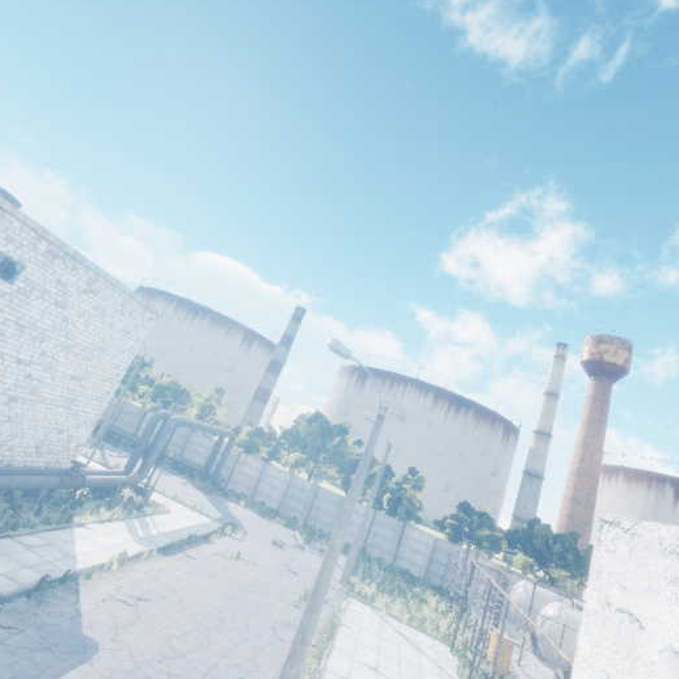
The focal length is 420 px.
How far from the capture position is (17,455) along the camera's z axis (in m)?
23.1

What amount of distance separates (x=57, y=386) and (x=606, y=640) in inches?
1029

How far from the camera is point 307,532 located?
123 ft

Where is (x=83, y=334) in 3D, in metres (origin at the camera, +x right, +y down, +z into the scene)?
(-14.67, -0.35, 24.24)

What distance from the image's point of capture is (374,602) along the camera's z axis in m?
25.7

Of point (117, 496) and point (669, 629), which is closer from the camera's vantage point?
point (669, 629)

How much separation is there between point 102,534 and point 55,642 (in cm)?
875

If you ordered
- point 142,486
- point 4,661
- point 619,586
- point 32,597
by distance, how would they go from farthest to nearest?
point 142,486
point 32,597
point 4,661
point 619,586

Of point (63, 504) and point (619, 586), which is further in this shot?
point (63, 504)

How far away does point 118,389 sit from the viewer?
171ft

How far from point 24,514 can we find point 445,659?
815 inches

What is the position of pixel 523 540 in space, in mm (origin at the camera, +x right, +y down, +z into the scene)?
(17834, 19248, 41921)

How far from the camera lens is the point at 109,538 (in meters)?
19.7

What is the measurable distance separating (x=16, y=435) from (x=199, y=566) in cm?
1194

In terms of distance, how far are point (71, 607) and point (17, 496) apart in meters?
9.37

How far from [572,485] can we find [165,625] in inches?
2778

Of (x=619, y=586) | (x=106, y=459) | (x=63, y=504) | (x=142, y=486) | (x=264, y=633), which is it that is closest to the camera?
(x=619, y=586)

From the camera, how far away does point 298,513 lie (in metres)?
41.3

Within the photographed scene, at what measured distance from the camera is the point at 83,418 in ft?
87.4

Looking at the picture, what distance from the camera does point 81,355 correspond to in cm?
2473

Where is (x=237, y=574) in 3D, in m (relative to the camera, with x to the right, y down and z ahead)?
(-5.01, 11.54, 21.75)

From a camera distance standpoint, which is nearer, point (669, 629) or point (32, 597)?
point (669, 629)

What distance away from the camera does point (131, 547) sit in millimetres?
19690
